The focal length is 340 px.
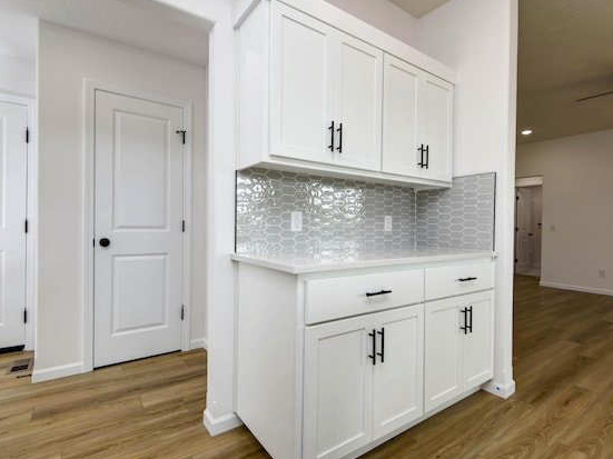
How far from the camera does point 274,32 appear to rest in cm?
157

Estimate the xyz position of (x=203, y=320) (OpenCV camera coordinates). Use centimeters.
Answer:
(-93, 82, 308)

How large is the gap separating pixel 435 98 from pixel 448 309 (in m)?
1.40

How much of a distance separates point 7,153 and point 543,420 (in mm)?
4310

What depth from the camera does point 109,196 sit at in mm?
2661

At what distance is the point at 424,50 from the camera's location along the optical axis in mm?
2623

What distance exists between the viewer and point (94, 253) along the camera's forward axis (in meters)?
2.60

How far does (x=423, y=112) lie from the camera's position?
2172mm

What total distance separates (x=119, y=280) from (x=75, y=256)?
1.15 feet

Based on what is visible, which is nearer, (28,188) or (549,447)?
(549,447)

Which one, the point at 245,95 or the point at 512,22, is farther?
the point at 512,22

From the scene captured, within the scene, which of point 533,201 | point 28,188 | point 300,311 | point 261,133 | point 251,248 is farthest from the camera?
point 533,201

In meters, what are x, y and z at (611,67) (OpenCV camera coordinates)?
(3.09, -1.64, 3.26)

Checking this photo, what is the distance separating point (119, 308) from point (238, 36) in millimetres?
2183

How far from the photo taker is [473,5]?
2280 millimetres

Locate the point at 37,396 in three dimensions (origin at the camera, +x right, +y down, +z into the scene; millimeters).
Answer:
(-1702, 1058, 2214)

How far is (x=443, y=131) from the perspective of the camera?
2.30 m

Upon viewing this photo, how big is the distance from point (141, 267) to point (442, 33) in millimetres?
2978

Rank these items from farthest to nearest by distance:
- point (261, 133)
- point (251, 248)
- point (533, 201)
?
point (533, 201)
point (251, 248)
point (261, 133)

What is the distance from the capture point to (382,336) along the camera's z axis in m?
1.54

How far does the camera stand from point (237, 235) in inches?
72.3

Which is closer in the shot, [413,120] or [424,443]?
[424,443]

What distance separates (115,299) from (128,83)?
5.59 feet
